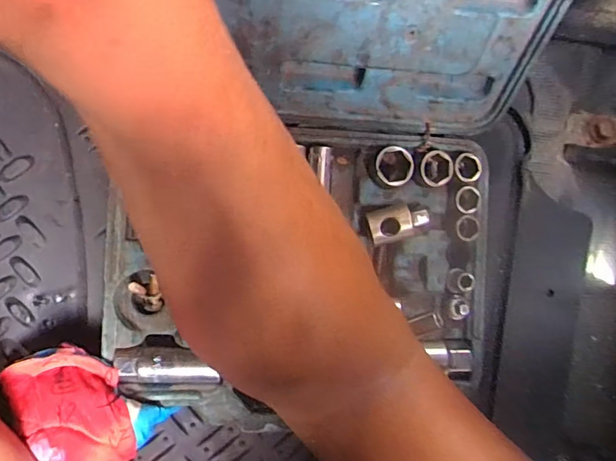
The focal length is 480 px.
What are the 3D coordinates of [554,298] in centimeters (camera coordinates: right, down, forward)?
(17.8, 4.9, 35.0)

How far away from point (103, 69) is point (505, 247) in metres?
0.309

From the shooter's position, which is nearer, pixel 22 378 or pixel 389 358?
pixel 389 358

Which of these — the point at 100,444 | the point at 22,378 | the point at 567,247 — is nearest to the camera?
the point at 100,444

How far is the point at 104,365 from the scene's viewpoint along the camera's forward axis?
11.36 inches

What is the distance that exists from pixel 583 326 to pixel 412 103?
0.213m

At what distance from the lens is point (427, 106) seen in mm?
314

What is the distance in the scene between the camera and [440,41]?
0.275 metres

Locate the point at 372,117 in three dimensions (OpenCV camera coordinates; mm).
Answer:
(41, -73, 311)

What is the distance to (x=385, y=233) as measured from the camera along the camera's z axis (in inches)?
12.26

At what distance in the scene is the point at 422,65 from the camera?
0.287 m

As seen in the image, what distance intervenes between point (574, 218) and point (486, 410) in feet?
0.487

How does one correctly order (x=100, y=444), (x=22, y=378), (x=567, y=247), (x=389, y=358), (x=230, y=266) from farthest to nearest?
(x=567, y=247)
(x=22, y=378)
(x=100, y=444)
(x=389, y=358)
(x=230, y=266)

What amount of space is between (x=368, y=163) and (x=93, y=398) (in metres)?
0.218

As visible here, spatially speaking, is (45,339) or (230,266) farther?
(45,339)

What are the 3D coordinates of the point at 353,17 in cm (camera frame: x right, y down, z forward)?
(2.4, -11.4, 25.8)

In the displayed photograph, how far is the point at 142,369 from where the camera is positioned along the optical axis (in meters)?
0.292

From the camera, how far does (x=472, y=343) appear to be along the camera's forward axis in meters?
0.332

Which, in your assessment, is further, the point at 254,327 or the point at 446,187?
the point at 446,187

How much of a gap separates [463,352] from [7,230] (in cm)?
31.0

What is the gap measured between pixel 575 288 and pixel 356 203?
0.178 metres

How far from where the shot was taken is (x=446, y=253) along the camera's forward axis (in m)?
0.326

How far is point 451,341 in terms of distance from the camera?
1.084 ft
